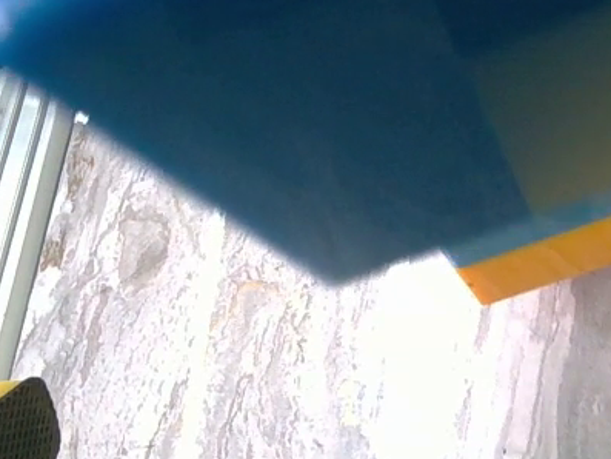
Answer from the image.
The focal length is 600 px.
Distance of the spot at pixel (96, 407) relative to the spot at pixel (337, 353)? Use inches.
4.1
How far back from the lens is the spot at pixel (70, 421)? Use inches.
9.2
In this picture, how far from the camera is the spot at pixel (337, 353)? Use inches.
6.7
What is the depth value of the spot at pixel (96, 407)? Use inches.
8.9
